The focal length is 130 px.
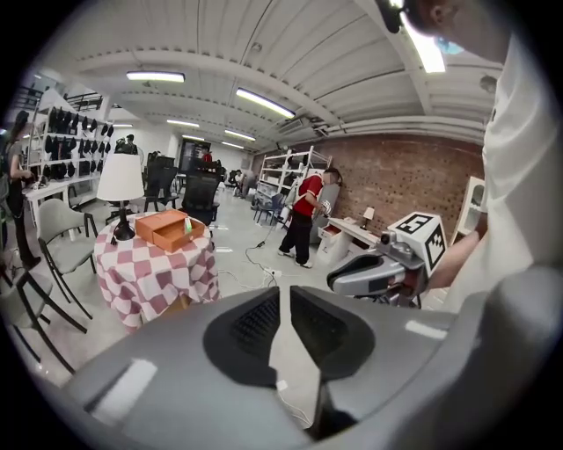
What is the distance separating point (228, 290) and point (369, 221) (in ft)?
7.88

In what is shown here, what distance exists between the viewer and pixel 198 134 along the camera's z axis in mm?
4861

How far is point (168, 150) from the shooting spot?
4.42 m

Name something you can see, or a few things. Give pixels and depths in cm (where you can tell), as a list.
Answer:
- package (187, 226): 54.9 cm
- container (170, 228): 53.9 cm
- white lamp (121, 190)

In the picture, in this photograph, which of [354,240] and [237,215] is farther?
[237,215]

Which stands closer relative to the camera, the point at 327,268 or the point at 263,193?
the point at 327,268

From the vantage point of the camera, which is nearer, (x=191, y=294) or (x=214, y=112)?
(x=191, y=294)

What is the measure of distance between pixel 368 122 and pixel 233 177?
16.520 ft

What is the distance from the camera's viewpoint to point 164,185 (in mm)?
1717

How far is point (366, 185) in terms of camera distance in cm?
221.4

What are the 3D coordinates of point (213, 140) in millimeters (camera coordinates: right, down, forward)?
(-3255, -3909, 5171)

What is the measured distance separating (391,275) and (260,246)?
7.017 ft

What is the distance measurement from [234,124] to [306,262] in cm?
549.5

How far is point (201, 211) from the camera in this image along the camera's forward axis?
1.74 meters

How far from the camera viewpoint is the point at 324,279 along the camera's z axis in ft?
5.68

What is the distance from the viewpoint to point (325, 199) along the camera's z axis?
2.54m

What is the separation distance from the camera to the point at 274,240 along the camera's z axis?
2601mm

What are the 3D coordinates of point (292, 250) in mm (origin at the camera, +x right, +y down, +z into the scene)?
(162, 458, 2259)
